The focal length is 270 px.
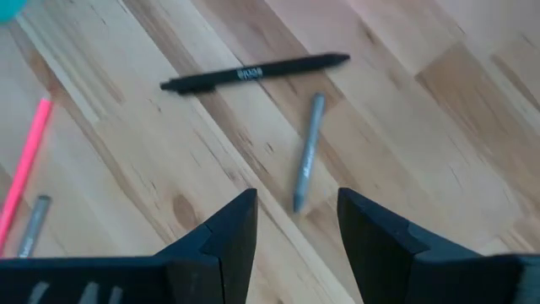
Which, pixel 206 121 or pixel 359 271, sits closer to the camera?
pixel 359 271

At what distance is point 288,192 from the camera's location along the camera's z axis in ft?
0.674

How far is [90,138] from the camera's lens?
23.3cm

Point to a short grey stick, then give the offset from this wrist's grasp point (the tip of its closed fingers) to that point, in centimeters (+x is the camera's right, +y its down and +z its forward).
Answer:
[305,152], offset (1.2, -1.9, 9.1)

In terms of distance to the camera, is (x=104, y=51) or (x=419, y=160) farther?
(x=104, y=51)

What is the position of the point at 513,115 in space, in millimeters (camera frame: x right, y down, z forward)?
(159, -25, 182)

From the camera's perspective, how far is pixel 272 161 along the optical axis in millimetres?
207

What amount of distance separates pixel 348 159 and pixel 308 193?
0.128 feet

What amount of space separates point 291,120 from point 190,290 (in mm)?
171

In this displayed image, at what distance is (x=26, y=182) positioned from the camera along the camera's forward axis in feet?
0.796

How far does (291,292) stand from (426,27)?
215 mm

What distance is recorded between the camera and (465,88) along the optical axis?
186 mm

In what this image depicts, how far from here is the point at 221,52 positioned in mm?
214

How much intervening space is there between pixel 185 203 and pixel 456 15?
242mm

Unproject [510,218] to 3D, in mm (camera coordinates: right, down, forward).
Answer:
(157, 44, 181)

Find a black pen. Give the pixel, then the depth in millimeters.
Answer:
[254,71], 203 millimeters

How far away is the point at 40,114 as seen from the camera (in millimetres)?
237

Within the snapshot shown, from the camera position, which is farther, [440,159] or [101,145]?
[101,145]

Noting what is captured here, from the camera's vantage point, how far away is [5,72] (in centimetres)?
24.7
